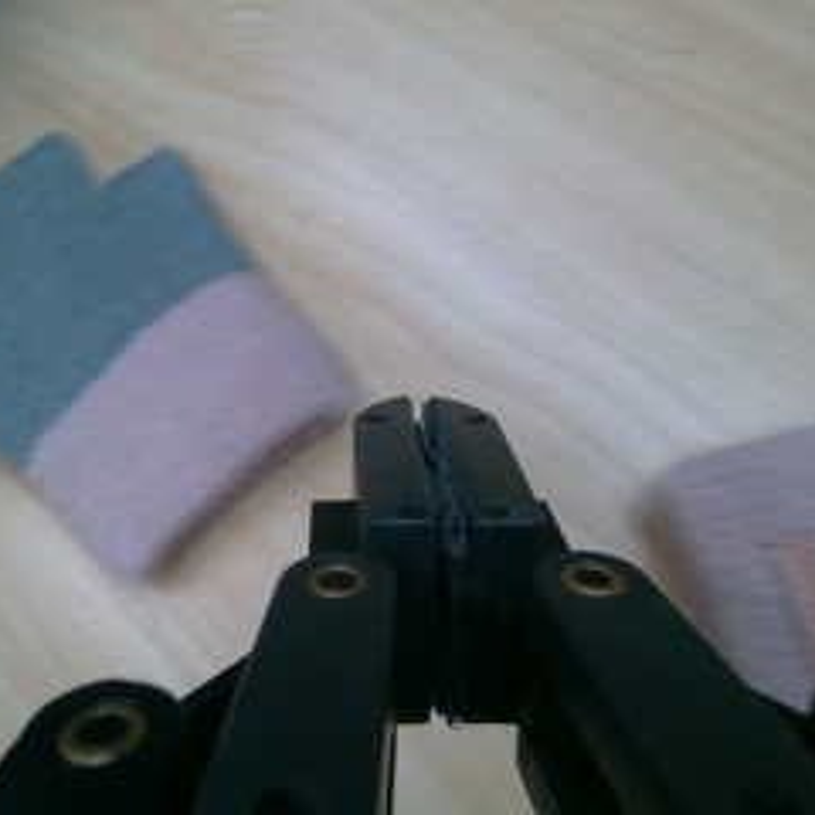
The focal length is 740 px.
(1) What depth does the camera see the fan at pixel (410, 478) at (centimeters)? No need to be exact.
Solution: There isn't a fan in this view.
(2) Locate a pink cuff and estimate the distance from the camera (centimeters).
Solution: (96, 385), 21 cm
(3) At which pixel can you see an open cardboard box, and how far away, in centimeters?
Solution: I can't see the open cardboard box here.
